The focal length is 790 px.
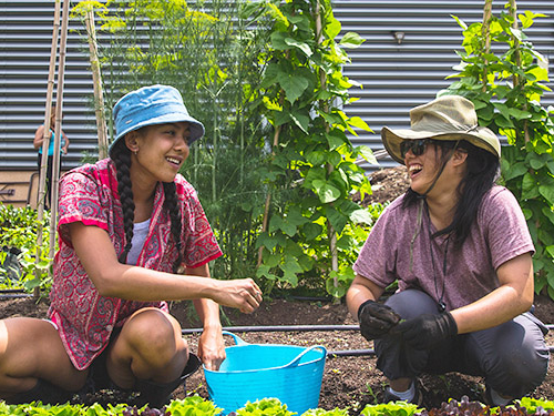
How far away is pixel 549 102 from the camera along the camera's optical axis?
918 cm

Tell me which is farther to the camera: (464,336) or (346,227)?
(346,227)

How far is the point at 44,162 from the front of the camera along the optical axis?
14.2 feet

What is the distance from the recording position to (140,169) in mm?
2544

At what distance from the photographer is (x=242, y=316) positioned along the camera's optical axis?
4045mm

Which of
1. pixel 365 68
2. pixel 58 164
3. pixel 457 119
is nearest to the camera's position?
pixel 457 119

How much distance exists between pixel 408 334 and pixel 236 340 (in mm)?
586

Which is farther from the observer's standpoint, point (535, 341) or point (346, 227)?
point (346, 227)

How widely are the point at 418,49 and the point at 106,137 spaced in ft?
19.7

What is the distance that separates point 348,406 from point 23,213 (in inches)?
224

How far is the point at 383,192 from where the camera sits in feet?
23.8

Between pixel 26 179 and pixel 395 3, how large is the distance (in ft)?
15.5

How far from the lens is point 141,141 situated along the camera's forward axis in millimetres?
2458

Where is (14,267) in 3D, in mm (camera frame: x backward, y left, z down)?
(-5216, 1697, 390)

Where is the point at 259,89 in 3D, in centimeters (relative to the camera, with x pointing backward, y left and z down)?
(-405, 8, -60)

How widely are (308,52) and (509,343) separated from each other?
75.1 inches

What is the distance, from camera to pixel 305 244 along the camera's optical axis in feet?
13.8

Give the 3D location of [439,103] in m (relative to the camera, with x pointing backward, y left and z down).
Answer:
(-2.54, -0.52, -0.33)

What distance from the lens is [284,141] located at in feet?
13.5

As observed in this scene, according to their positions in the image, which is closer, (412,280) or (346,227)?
(412,280)

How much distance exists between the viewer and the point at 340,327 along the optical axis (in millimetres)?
3542

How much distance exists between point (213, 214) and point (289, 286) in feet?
2.09

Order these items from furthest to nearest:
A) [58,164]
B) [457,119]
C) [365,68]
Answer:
[365,68] > [58,164] > [457,119]
